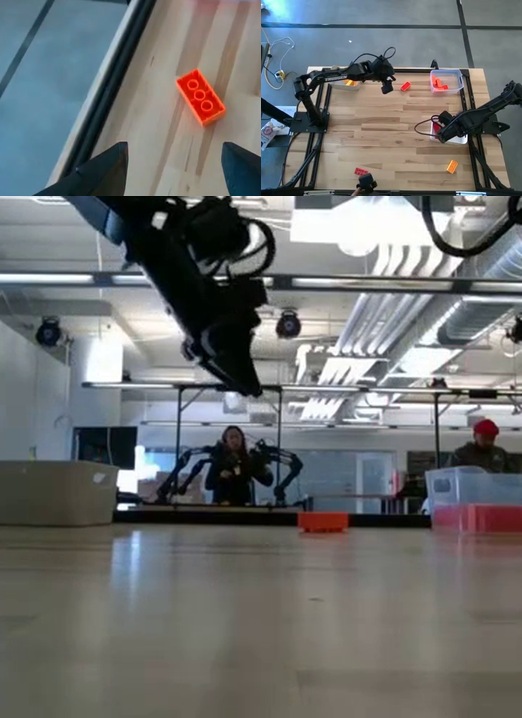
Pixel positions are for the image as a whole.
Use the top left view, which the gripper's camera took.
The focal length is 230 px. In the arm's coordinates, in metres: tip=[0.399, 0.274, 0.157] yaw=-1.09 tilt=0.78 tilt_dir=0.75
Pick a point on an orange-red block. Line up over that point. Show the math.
Orange-red block: at (200, 98)
Going straight down, the gripper lands at: (205, 186)
Offset right in the image ~ 0.003 m
Offset up in the image ~ 0.101 m
Image right, in the arm's axes = (cos(yaw), sin(yaw)) = (cos(-1.09), sin(-1.09)) = (0.462, -0.887)
Image up, in the arm's axes = (-sin(yaw), cos(yaw)) = (0.887, 0.462)
Move = offset right * image right + offset up * image up = 0.003 * (0.462, -0.887) + 0.101 * (0.887, 0.462) = (0.091, 0.044) m
Target = tip + move = (0.399, 0.274) + (0.091, 0.044) = (0.490, 0.318) m
Distance to move = sqrt(0.091**2 + 0.044**2) = 0.101 m
Lined up to begin with (within 0.02 m)? 0.101 >= 0.02, so no
